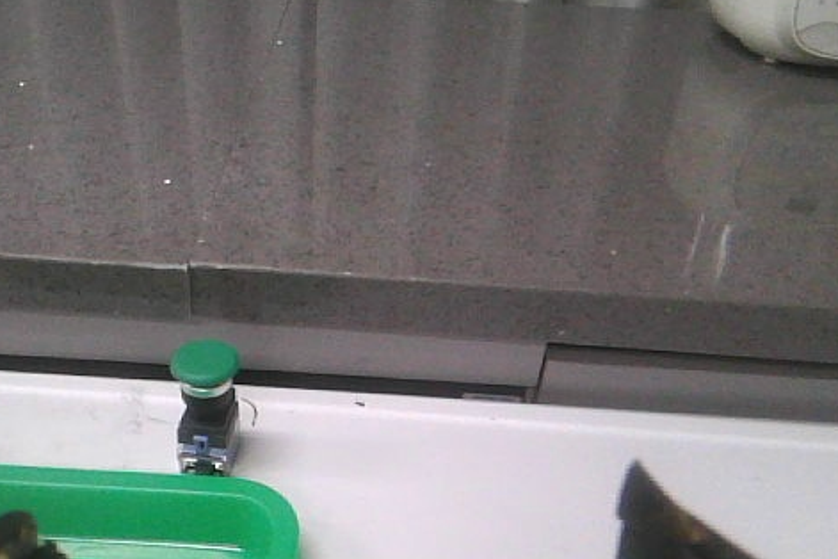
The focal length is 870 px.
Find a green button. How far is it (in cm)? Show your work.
Location: (201, 362)
Edge pixels: (171, 364), (239, 364)
Apparent size = 239 - 171 = 68 px
Real size ≈ 3.7 cm
Distance = focal length * real size / apparent size = 870 * 3.7 / 68 = 47.3 cm
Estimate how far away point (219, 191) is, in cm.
61.2
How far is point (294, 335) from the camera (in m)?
0.56
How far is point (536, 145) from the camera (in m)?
0.69
